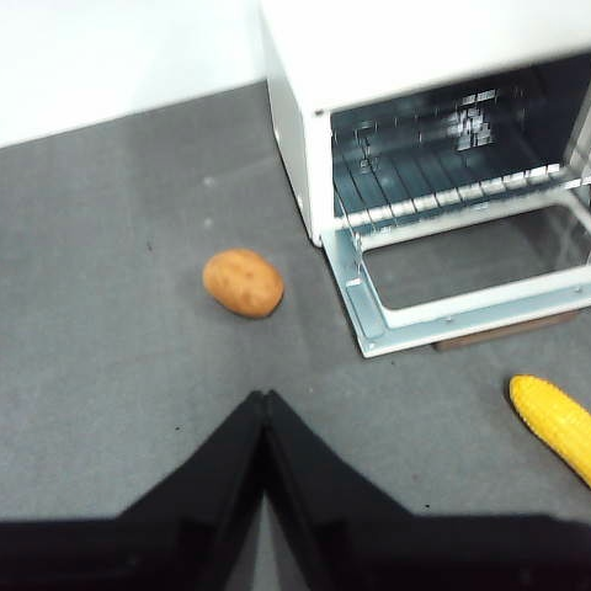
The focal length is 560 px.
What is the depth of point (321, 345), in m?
0.567
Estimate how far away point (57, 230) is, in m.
0.714
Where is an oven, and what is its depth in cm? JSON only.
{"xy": [451, 161], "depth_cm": 64.9}
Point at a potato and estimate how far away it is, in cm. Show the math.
Position in the image: (243, 281)
Endpoints: (212, 257), (275, 307)
Size in pixels = sqrt((275 - 212)**2 + (307 - 257)**2) = 80 px
Physical size ~ 8.7 cm
Distance = focal length * physical size / size in pixels = 560 * 8.7 / 80 = 60.9 cm
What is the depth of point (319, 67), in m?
0.495
